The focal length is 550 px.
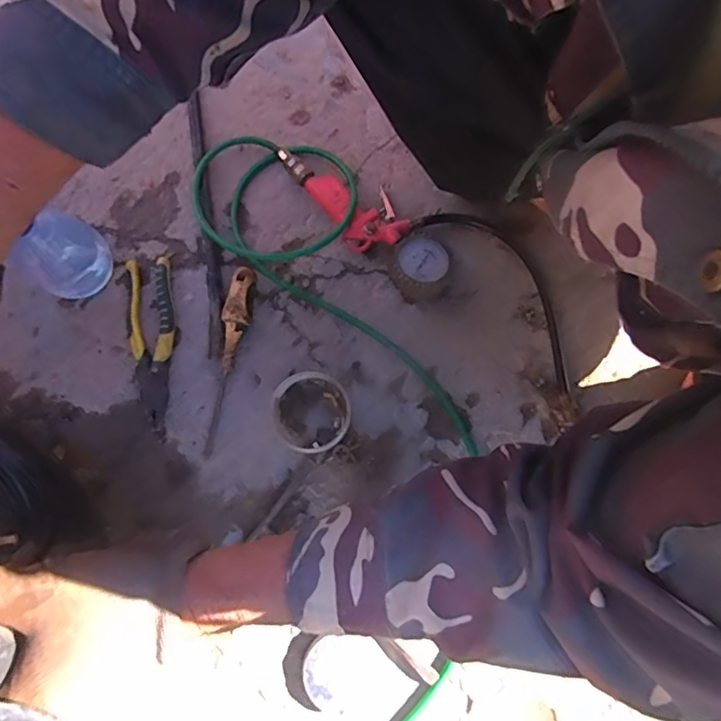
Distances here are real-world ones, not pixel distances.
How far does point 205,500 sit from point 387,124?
501 millimetres

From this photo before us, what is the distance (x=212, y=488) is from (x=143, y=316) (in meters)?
0.216

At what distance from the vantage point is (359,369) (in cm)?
63.2

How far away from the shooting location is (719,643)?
8.68 inches

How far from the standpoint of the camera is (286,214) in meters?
0.669

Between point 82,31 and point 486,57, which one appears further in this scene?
point 486,57

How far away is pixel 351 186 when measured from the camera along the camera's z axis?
2.190 ft

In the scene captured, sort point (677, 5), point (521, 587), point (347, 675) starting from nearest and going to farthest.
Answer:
point (677, 5)
point (521, 587)
point (347, 675)

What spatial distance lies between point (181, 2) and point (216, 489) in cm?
46.5

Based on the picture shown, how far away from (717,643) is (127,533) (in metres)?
0.531

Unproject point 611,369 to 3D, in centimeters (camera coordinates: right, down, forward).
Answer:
(28.6, 1.0, 62.9)

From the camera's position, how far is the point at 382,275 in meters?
0.649

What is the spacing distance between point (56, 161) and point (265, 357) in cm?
36.8

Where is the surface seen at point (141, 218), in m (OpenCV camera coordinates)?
(-0.264, -0.171, 0.666)

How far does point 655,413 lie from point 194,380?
48.2 centimetres

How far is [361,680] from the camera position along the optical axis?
0.562m

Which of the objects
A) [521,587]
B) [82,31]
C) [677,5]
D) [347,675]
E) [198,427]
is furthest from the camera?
[198,427]

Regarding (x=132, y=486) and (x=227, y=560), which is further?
(x=132, y=486)

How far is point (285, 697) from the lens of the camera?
22.33 inches

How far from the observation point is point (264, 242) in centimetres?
66.0

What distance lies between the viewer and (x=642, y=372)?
24.56 inches

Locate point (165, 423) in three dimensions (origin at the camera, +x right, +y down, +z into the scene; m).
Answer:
(-0.219, 0.071, 0.617)

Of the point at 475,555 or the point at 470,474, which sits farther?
the point at 470,474
